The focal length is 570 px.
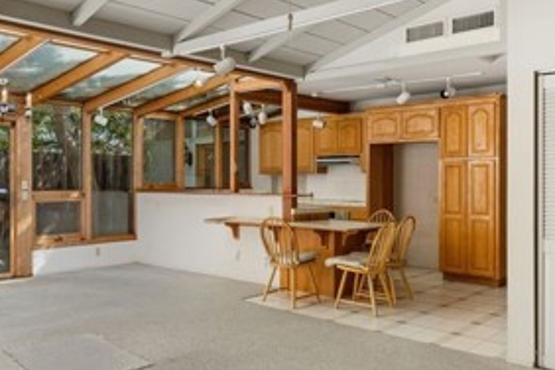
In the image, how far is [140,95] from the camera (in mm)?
7726

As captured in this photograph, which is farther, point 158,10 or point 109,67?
point 109,67

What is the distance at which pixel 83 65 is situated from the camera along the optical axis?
19.8 ft

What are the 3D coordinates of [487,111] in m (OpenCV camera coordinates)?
(2.42, -0.89, 7.36)

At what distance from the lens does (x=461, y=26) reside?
6.01 m

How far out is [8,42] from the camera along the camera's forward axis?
16.5 feet

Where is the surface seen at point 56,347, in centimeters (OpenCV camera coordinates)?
(-168, 123, 405)

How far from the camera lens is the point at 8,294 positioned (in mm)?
5802

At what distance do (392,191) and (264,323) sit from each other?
14.2 ft

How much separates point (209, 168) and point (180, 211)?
1.58m

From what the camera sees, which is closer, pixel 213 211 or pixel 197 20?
pixel 197 20

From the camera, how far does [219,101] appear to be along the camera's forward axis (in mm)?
8236

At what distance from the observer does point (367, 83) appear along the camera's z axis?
738 centimetres

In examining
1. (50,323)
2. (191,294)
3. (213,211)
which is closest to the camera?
(50,323)

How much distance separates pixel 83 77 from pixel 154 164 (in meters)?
2.60

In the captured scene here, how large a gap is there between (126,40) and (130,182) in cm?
381

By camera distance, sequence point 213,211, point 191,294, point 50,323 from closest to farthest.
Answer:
1. point 50,323
2. point 191,294
3. point 213,211

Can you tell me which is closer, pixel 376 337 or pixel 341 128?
pixel 376 337

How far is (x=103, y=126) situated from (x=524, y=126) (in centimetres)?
561

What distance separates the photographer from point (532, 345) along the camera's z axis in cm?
422

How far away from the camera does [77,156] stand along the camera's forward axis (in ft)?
25.3

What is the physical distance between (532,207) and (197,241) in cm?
451

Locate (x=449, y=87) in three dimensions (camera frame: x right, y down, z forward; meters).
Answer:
(1.96, -1.17, 7.21)
